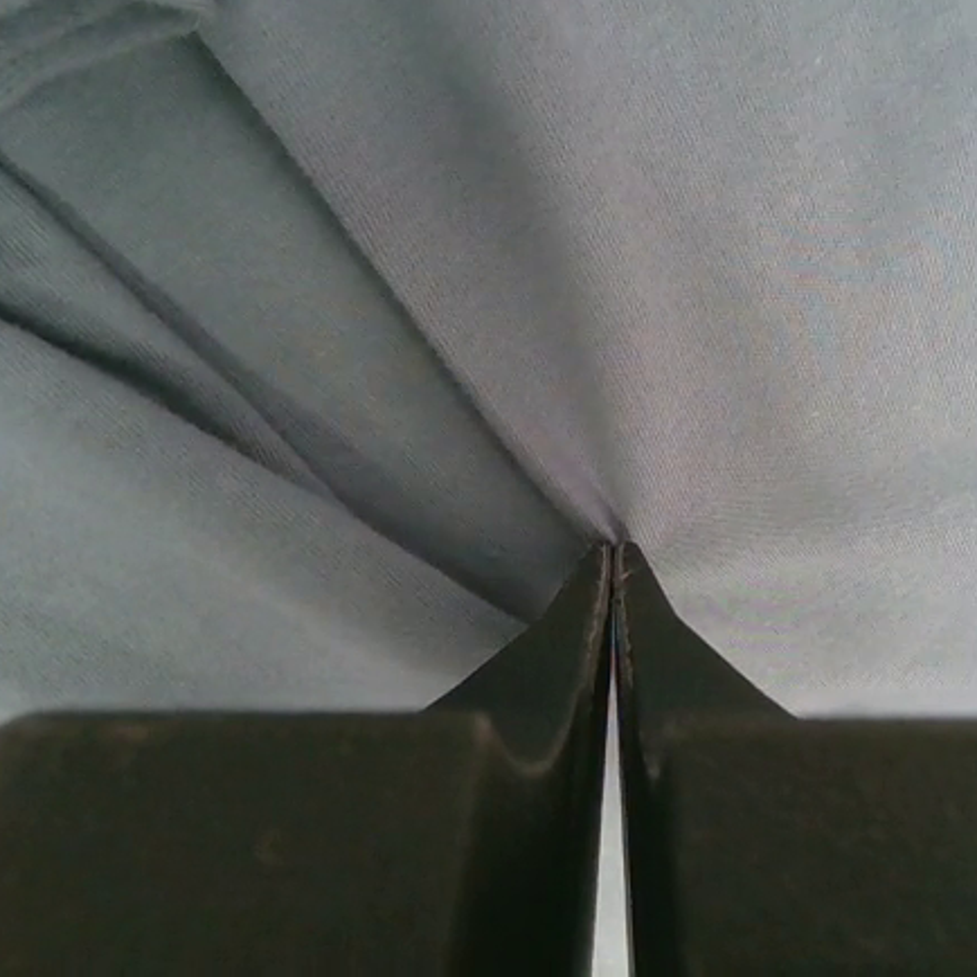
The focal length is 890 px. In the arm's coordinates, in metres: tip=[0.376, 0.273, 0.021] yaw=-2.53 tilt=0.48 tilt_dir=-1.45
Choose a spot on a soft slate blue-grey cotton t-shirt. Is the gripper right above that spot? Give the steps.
Soft slate blue-grey cotton t-shirt: at (377, 255)
Going straight down, the gripper lands at: (609, 556)
Error right in the picture ~ -0.032 m
Error up in the picture ~ 0.053 m
Picture right, in the arm's axes = (cos(yaw), sin(yaw)) = (cos(-2.53), sin(-2.53)) = (-0.819, -0.574)
Picture up, in the arm's axes = (-sin(yaw), cos(yaw)) = (0.574, -0.819)
Move = error right * picture right + error up * picture up = -0.032 * (-0.819, -0.574) + 0.053 * (0.574, -0.819) = (0.057, -0.025) m
New position = tip + move = (0.376, 0.273) + (0.057, -0.025) = (0.433, 0.248) m
Length of the move = sqrt(0.057**2 + (-0.025)**2) = 0.062 m
Lined up (within 0.02 m)? 0.062 >= 0.02, so no
